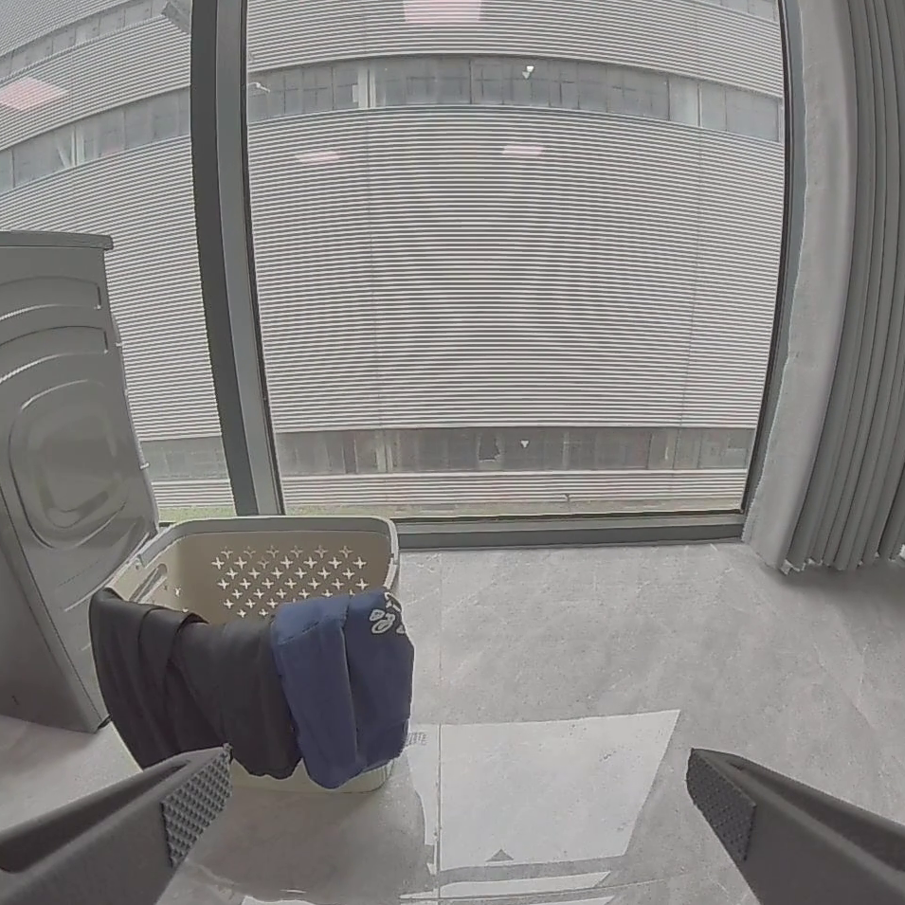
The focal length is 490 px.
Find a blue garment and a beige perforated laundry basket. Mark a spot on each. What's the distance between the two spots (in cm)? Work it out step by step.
Blue garment: at (342, 652), depth ≈ 50.0 cm
Beige perforated laundry basket: at (222, 570), depth ≈ 77.6 cm
Difference in the image plane ≈ 26.9 cm
Depth difference = 77.6 − 50.0 = 27.6 cm
Straight-line distance = √(difference in the image plane² + depth difference²) = √(26.9² + 27.6²) = 38.5 cm
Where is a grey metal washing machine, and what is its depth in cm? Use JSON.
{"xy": [32, 429], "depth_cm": 61.0}
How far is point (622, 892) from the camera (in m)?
0.518
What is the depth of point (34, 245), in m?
0.563
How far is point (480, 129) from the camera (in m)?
1.011
